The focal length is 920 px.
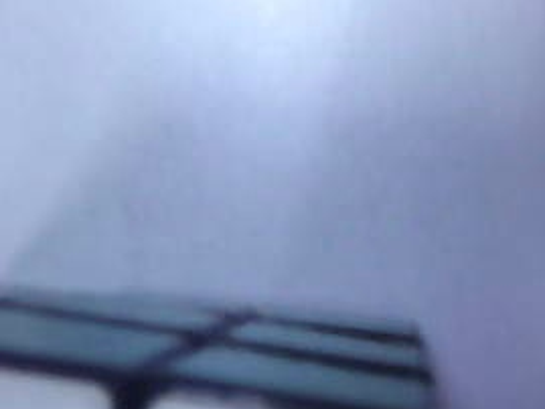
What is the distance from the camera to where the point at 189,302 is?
11.9cm

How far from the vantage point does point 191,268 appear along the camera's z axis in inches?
4.71

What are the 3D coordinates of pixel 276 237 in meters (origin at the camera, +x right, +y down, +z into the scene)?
(0.001, 0.004, 0.118)

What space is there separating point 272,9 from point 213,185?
2.5 centimetres

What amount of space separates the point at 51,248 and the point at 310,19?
1.81 inches

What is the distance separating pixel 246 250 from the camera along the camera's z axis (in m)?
0.119

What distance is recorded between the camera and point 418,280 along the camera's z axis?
0.379ft

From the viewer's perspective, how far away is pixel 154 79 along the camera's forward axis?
0.401 feet

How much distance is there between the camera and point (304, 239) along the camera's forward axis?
11.8cm

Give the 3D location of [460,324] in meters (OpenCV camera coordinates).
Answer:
(0.023, 0.015, 0.114)

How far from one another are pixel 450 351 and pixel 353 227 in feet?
0.062

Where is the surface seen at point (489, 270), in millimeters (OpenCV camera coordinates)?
(26, 8, 114)

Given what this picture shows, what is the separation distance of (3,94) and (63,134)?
11mm

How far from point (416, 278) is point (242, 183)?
2.5 cm

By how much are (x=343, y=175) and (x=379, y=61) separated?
0.015m

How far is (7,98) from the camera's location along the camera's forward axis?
125mm

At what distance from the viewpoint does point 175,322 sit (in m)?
0.113

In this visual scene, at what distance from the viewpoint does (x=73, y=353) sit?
0.210ft
